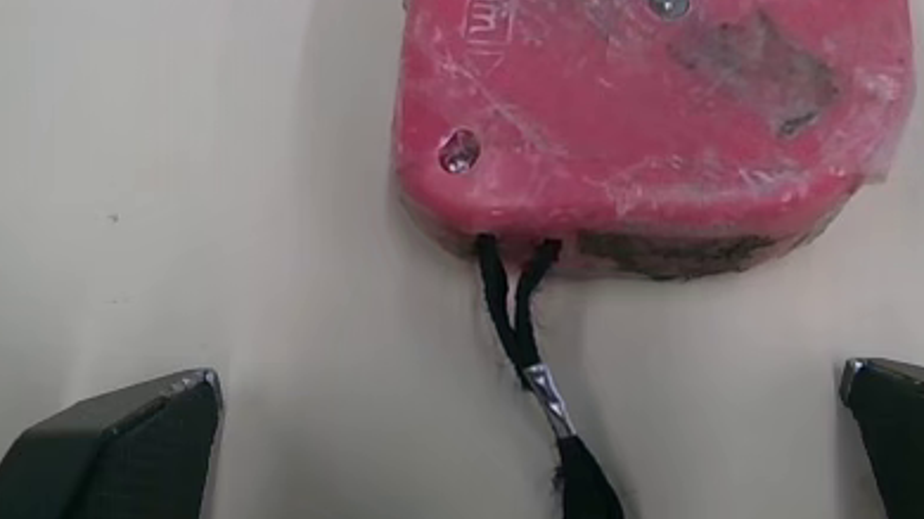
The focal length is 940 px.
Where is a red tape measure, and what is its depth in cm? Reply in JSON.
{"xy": [652, 31], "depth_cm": 10.5}
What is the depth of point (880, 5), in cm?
10.7
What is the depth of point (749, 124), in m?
0.100
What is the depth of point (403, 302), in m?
0.108
